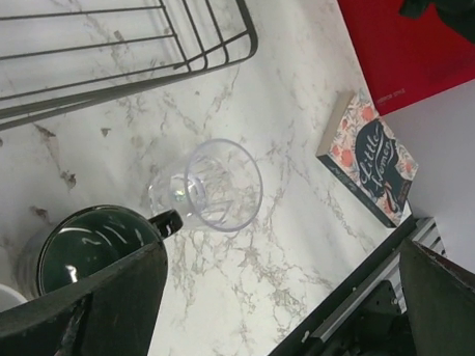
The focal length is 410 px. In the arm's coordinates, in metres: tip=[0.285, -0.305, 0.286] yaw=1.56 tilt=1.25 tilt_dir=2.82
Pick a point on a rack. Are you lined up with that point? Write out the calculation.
Rack: pixel (46, 46)
Going straight down, the gripper lands at: (68, 281)
Offset right in the picture ≈ -0.046 m
Offset up in the picture ≈ 0.202 m
Picture right, in the arm's axes = (cos(yaw), sin(yaw)) = (cos(1.56), sin(1.56)) = (0.011, 1.000)
Picture up, in the arm's axes = (-sin(yaw), cos(yaw)) = (-1.000, 0.011)
Move = offset right × picture right + offset up × picture up = -0.046 × (0.011, 1.000) + 0.202 × (-1.000, 0.011) = (-0.203, -0.044) m
New position = tip + move = (0.285, -0.305) + (-0.203, -0.044) = (0.082, -0.349) m
Length of the move = √((-0.203)² + (-0.044)²) = 0.208 m
Lined up (within 0.02 m)? 0.208 ≥ 0.02, so no
